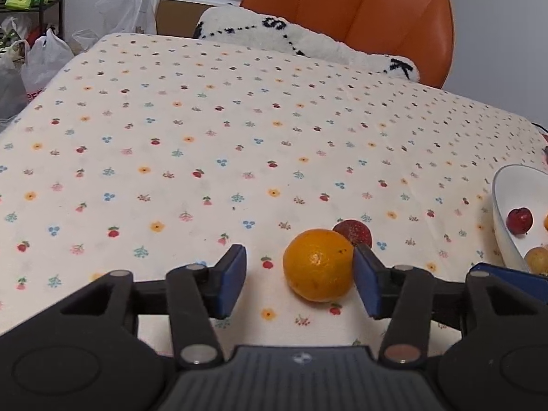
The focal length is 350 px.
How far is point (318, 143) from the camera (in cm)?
29.7
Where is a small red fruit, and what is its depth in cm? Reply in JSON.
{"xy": [520, 217], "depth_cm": 25.8}
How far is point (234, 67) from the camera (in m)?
0.371
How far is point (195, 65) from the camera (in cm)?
35.1
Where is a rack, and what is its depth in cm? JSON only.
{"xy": [44, 6], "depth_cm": 109.8}
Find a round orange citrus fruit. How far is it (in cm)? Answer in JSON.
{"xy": [318, 257], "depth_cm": 16.4}
